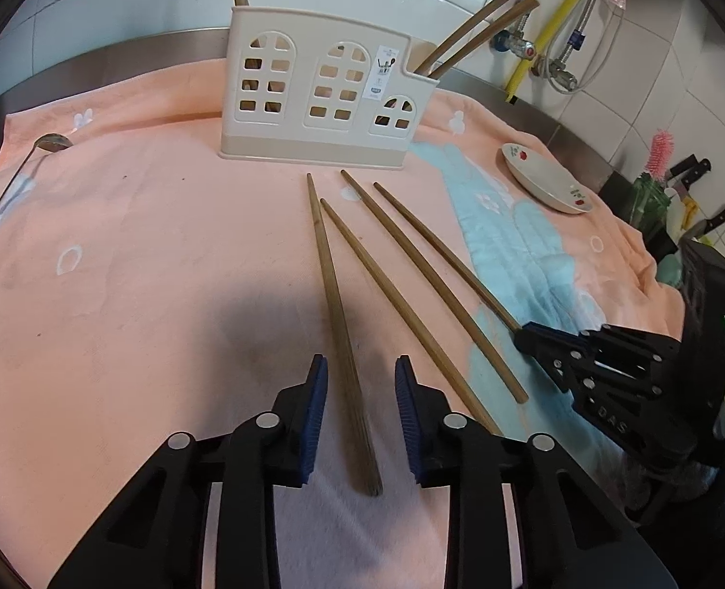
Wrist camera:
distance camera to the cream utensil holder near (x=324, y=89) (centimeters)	20.1
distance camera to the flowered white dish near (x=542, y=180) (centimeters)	43.1
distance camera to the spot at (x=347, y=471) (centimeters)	11.8
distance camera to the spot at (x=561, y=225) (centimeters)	35.0
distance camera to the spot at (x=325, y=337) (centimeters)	15.5
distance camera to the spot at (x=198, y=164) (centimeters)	21.5
